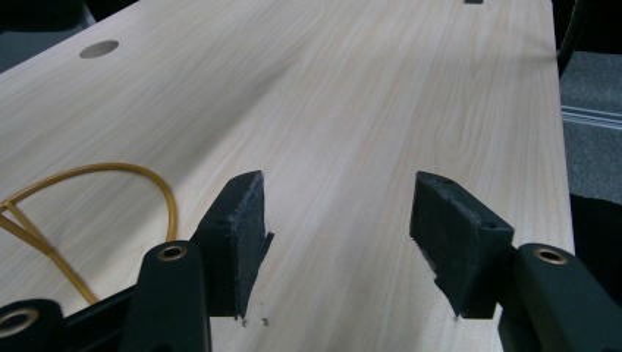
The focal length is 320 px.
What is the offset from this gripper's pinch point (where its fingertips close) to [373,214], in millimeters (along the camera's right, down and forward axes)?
(30, 17, 87)

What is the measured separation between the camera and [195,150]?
0.258 m

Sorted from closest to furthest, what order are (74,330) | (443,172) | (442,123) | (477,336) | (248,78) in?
1. (74,330)
2. (477,336)
3. (443,172)
4. (442,123)
5. (248,78)

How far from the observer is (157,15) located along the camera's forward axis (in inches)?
18.53

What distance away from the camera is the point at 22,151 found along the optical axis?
0.278 m

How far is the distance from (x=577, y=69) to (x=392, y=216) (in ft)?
5.858

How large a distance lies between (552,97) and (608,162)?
115.6cm

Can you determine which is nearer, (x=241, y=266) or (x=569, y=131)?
(x=241, y=266)

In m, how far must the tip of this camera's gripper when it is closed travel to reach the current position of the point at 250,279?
0.043

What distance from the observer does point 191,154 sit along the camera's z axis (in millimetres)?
255

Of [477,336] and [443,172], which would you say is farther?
[443,172]

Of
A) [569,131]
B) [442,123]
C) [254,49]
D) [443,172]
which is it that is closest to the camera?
[443,172]

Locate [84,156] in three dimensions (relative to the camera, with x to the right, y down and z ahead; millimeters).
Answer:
(-191, -17, 266)

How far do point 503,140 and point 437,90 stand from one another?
75mm

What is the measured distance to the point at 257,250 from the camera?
95mm

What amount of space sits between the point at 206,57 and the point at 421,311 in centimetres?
33.8

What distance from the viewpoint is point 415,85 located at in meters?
0.289

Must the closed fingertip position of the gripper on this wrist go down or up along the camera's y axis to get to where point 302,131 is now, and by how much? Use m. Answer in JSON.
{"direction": "up", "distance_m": 0.044}

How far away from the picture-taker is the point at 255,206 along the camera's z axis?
3.66 inches

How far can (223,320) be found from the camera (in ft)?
0.545

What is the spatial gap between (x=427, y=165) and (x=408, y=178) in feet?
0.063

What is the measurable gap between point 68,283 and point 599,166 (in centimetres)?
142.9

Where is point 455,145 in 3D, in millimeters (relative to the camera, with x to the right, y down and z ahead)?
(106, -22, 234)

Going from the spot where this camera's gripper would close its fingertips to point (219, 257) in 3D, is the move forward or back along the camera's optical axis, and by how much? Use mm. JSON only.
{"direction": "back", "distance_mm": 40}

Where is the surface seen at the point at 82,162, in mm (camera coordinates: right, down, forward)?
(-189, -12, 261)

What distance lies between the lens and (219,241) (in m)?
0.073

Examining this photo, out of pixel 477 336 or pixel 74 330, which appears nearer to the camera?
pixel 74 330
